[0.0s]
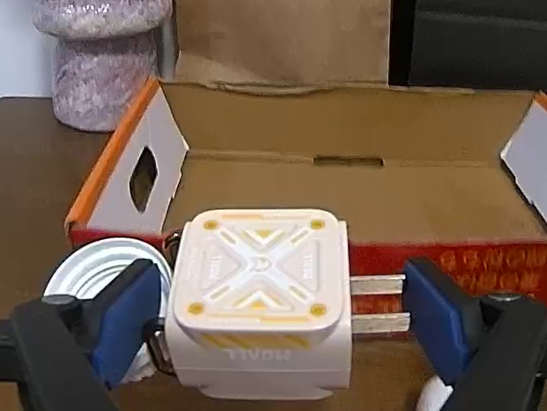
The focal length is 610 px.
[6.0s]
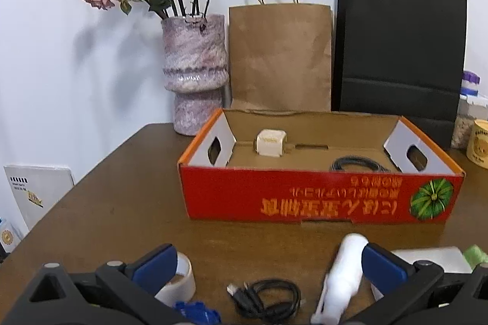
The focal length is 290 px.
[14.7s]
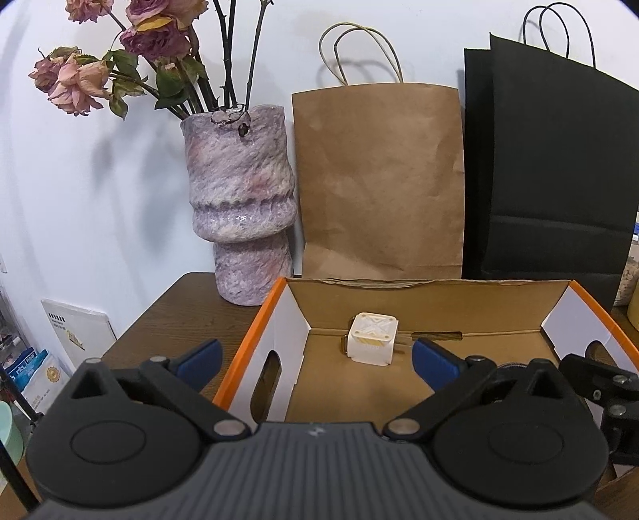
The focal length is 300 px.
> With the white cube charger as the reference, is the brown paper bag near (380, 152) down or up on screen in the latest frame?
up
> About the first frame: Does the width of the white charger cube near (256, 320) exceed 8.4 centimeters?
No.
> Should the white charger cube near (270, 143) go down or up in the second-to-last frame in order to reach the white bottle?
down
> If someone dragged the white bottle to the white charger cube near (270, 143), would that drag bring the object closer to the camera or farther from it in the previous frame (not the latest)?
farther
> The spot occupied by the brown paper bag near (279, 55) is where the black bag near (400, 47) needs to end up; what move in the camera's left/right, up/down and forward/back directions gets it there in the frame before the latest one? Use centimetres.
21.9 to the left, 0.3 down, 7.0 forward
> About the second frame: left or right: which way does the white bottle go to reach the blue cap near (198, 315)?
left
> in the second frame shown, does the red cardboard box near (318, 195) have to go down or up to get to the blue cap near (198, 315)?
down
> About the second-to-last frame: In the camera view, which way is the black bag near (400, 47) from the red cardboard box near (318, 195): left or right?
right
